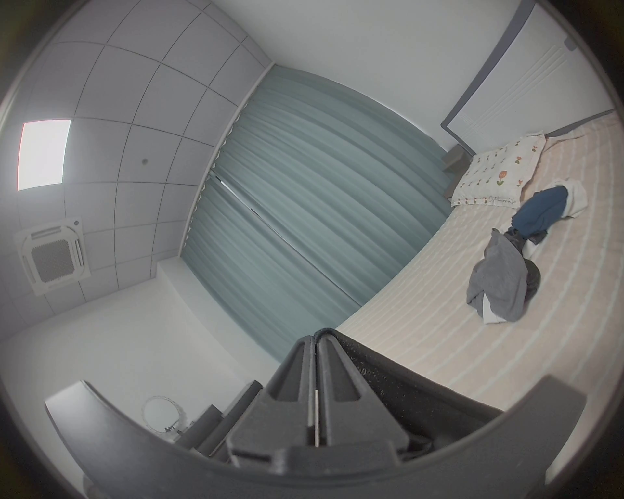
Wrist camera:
Operator: in the picture how much farther away pixel (285, 147) is than pixel (409, 294)
(Unit: m)
Robot: 0.76 m, approximately.
Operator: Looking at this photo, what's the depth of pixel (374, 107) in m?
Robot: 1.26 m.
Operator: Distance of pixel (394, 194) from the lens in m?
Robot: Approximately 1.37 m.
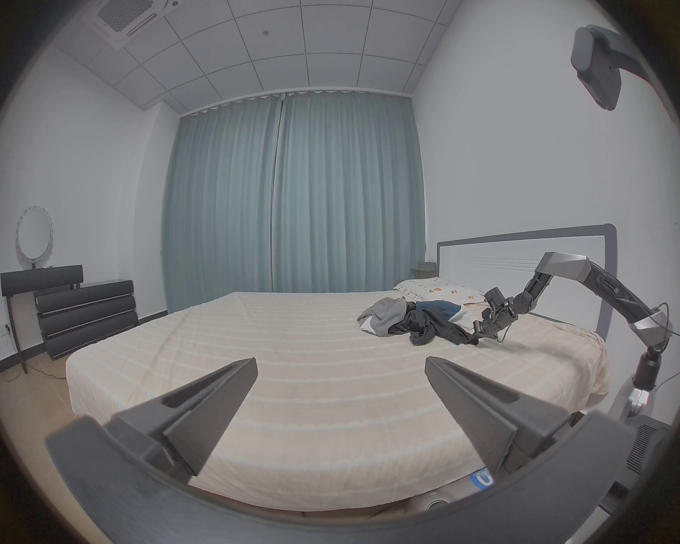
Operator: in the picture how much farther away pixel (478, 228) is than pixel (209, 320)
(Unit: m)
Robot: 0.32 m, approximately.
Operator: Looking at this photo, what's the depth of pixel (394, 150) in m?
Robot: 1.87 m.
Operator: Distance of pixel (348, 162) from the lens in m?
Robot: Approximately 1.86 m.
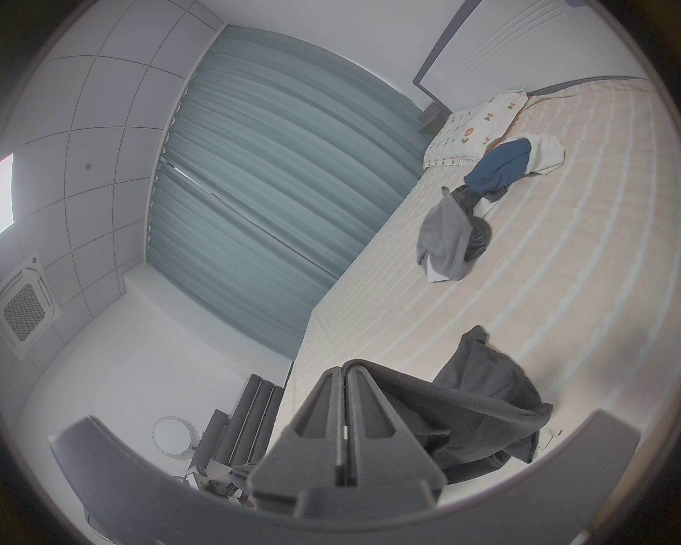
Operator: in the picture how much farther away pixel (238, 272) is than pixel (348, 182)
(Unit: m)
Robot: 0.50 m, approximately.
Operator: Looking at this photo, what's the depth of pixel (422, 348) in m?
Robot: 0.39 m.
Operator: Distance of pixel (350, 219) from the lens in m?
Robot: Approximately 1.59 m.
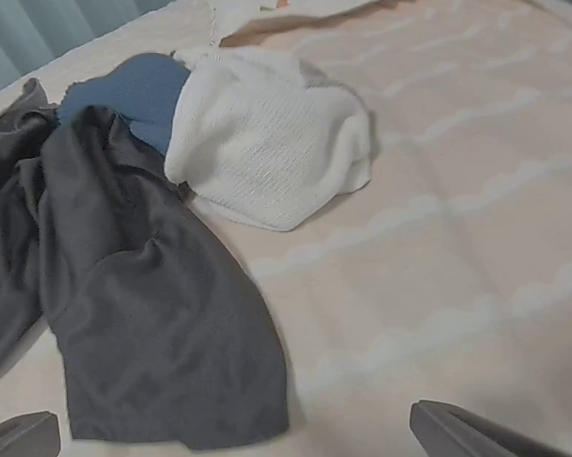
Operator: Looking at this photo, what's the depth of pixel (531, 270) in m?
Robot: 0.19 m.
Operator: Distance of pixel (471, 47) from the lens in m?
Robot: Approximately 0.37 m.
